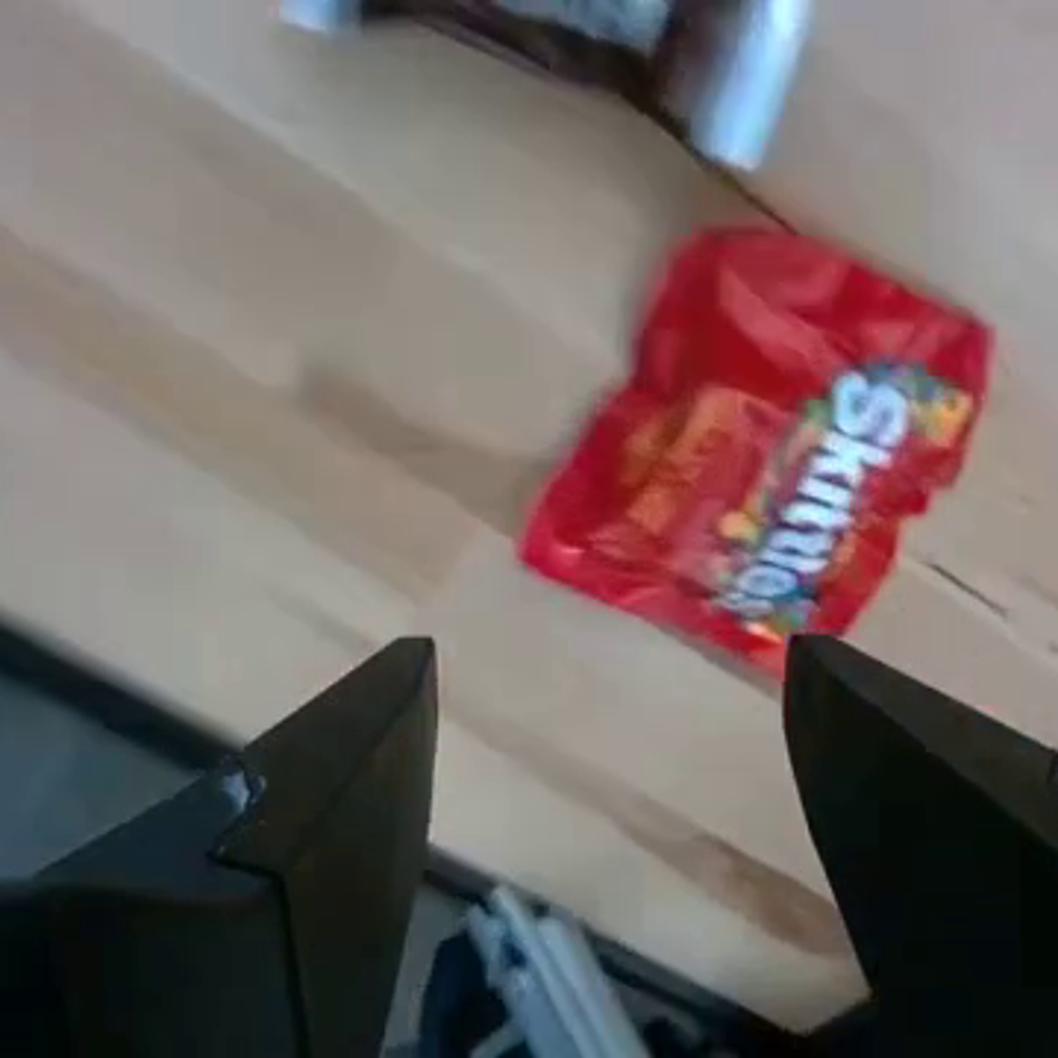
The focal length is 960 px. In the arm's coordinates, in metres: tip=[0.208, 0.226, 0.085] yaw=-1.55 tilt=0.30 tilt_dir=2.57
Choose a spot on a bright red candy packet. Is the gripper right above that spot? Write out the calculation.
Bright red candy packet: pixel (774, 442)
Spot straight below the gripper: (681, 384)
Offset right in the image ~ 0.018 m
Offset up in the image ~ -0.011 m
Image right, in the arm's axes = (cos(yaw), sin(yaw)) = (cos(-1.55), sin(-1.55)) = (0.021, -1.000)
Image up, in the arm's axes = (-sin(yaw), cos(yaw)) = (1.000, 0.021)
Move = offset right * image right + offset up * image up = 0.018 * (0.021, -1.000) + (-0.011) * (1.000, 0.021) = (-0.011, -0.018) m
New position = tip + move = (0.208, 0.226) + (-0.011, -0.018) = (0.197, 0.208) m
Distance to move = sqrt((-0.011)**2 + (-0.018)**2) = 0.021 m
Lined up (within 0.02 m)? 0.021 >= 0.02, so no
